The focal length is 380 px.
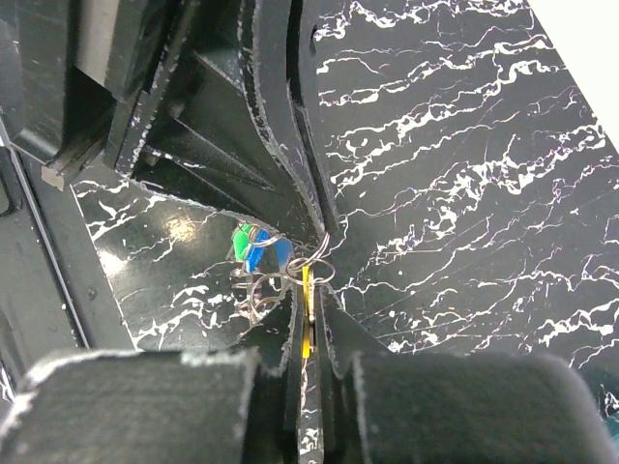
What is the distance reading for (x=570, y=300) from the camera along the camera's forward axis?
485mm

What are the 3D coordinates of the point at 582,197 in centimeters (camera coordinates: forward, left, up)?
(52.8, -38.0, 5.4)

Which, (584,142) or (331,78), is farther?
(584,142)

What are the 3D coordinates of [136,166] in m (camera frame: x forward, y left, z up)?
(0.127, 0.059, 0.023)

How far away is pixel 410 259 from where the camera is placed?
0.449 meters

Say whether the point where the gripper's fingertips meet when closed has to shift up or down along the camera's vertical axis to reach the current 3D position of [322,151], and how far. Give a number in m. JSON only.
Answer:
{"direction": "up", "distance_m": 0.050}

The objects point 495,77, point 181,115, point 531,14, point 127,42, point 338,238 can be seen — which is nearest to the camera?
point 127,42

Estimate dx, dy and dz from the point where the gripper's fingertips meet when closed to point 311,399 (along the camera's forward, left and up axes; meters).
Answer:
(0.240, 0.000, -0.149)

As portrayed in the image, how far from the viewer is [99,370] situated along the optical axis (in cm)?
3.3

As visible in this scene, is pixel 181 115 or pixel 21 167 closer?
pixel 181 115

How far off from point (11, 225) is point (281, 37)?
398 mm

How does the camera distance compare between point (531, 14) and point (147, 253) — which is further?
point (531, 14)

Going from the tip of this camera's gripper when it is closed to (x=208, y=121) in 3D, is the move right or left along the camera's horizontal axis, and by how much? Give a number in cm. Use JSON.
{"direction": "left", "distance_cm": 3.1}

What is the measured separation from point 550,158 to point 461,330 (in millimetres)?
289

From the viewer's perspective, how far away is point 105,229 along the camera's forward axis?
1.261 ft

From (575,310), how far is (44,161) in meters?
0.573

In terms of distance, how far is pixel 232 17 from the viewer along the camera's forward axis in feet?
0.295

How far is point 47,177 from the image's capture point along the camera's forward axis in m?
0.110

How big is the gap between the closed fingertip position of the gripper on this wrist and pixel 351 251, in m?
0.290

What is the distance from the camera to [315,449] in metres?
0.379

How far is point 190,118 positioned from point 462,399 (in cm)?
11.5

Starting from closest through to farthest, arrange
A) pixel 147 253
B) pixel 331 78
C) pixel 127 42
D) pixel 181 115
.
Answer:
pixel 127 42 < pixel 181 115 < pixel 147 253 < pixel 331 78

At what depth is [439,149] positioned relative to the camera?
1.620ft

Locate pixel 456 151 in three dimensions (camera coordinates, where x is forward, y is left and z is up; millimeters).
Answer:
(499, -190, 112)

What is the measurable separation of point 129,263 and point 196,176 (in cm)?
28.4

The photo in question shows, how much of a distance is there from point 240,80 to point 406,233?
387 millimetres

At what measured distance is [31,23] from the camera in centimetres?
7.5
